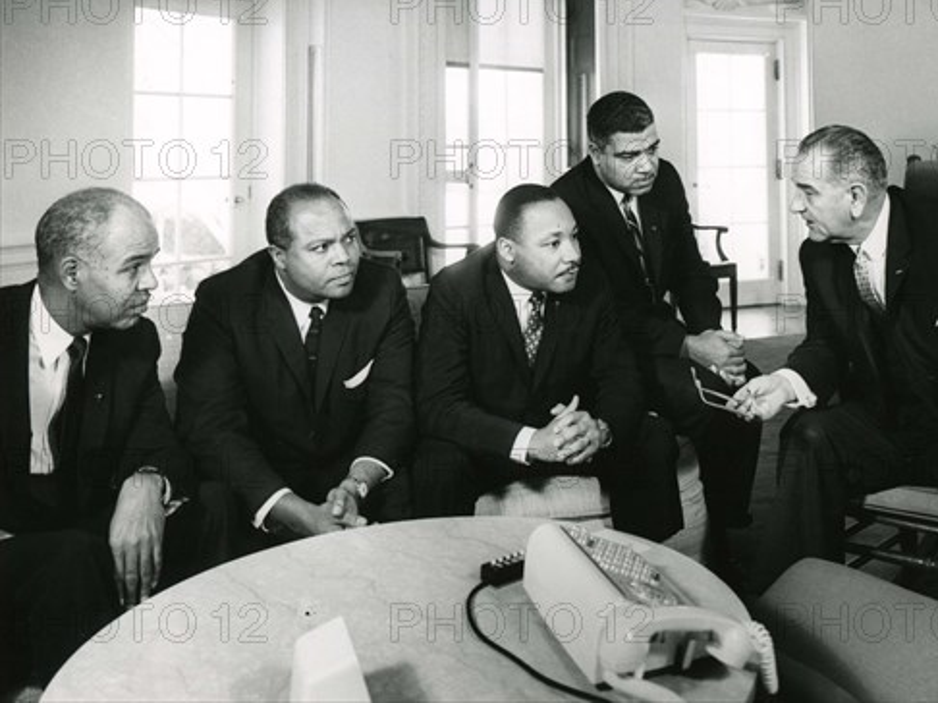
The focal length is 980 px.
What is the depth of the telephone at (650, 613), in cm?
118.8
